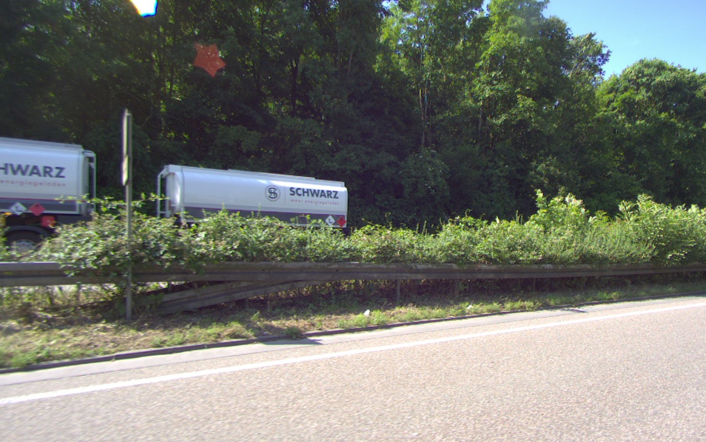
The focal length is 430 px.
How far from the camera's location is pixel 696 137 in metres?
53.6

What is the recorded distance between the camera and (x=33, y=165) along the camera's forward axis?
11.3m

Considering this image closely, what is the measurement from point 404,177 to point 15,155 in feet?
65.4

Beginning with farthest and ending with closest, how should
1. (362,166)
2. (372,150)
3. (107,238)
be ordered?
(372,150) → (362,166) → (107,238)

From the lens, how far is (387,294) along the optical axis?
8.48 metres

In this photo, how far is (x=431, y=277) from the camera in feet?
30.2

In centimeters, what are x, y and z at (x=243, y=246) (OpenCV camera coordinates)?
(-180, 39, 700)

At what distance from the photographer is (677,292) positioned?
11.7 metres

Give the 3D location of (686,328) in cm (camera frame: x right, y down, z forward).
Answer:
(554, 171, 693)

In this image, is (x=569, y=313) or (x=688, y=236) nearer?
(x=569, y=313)

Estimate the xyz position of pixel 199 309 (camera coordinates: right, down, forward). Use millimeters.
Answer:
(-2466, 1359, 6861)

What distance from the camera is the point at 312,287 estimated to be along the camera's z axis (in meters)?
7.61

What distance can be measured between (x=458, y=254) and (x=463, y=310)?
4.10 ft

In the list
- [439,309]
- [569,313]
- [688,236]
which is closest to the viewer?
[439,309]

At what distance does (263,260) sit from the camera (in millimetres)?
7086

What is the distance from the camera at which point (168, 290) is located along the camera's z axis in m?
6.66

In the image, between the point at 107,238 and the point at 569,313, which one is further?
the point at 569,313

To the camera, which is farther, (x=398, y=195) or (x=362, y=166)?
(x=398, y=195)

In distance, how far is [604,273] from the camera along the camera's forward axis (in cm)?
1106

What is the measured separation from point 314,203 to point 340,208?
1.05m

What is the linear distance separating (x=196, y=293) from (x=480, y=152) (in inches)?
1287

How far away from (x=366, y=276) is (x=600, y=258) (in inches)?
262

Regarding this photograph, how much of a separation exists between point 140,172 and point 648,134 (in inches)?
2002
